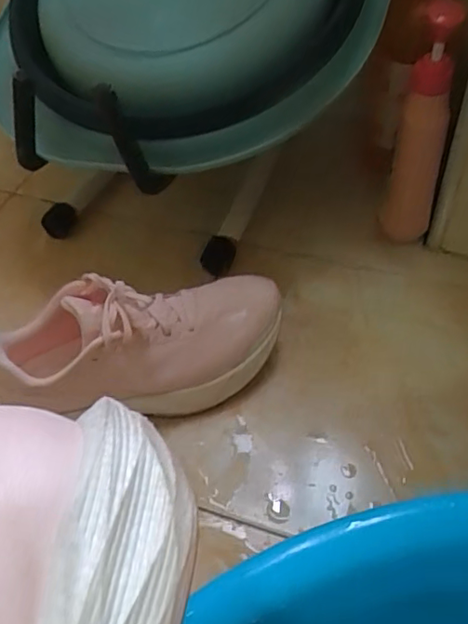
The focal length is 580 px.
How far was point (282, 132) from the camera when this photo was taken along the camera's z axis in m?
0.50

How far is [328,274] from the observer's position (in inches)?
23.99

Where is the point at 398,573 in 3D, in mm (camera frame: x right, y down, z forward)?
(73, 116, 252)

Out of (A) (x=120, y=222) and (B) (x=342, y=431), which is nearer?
(B) (x=342, y=431)

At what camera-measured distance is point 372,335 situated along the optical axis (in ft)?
1.81

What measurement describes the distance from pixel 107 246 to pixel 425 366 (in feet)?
1.23

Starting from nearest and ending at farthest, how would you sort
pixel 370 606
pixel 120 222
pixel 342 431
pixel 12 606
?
pixel 12 606, pixel 370 606, pixel 342 431, pixel 120 222

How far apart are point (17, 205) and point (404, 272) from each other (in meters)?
0.47

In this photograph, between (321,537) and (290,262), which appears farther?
(290,262)

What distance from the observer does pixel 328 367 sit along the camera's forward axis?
0.53 m

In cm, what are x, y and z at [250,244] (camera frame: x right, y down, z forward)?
(1.8, -7.4, 63.4)

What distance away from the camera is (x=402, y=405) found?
1.630 ft

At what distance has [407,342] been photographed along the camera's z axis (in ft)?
1.78

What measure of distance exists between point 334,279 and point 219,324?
6.52 inches

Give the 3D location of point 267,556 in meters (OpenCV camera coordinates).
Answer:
(0.015, 0.108, 0.251)

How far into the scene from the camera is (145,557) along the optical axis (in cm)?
16.2

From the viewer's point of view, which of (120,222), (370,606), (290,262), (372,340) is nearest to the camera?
(370,606)

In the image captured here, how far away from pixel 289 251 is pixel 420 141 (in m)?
0.17

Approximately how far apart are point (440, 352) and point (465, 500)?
0.29 m

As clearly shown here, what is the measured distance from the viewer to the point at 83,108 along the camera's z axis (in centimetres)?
50.5

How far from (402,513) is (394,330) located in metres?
0.31

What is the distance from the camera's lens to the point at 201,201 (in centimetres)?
71.8
